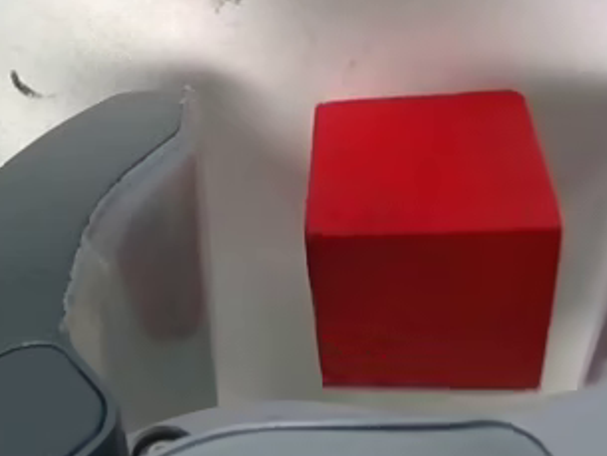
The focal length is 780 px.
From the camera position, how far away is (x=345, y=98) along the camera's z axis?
0.16 m

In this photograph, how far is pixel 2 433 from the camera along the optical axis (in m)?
0.07

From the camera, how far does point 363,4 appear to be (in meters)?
0.14

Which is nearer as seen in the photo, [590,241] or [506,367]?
[506,367]

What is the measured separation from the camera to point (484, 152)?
138 millimetres

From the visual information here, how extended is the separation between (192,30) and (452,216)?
6.1 cm

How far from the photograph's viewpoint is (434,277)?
12.9 centimetres

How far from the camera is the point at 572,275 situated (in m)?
0.18

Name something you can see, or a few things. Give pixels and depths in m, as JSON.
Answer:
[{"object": "red cube", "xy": [432, 239], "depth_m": 0.124}]

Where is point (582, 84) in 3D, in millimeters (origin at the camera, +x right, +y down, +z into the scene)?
(52, -27, 153)

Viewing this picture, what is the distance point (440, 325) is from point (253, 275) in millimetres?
64

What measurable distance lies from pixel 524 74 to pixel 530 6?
0.045 feet

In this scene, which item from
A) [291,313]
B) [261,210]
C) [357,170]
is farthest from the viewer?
[291,313]

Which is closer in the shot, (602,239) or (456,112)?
(456,112)

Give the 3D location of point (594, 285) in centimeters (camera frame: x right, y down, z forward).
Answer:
(6.4, 1.2, 18.7)

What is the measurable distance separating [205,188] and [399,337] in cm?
5.8

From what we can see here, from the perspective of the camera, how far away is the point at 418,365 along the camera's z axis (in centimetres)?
14.3

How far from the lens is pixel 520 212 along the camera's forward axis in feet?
0.41
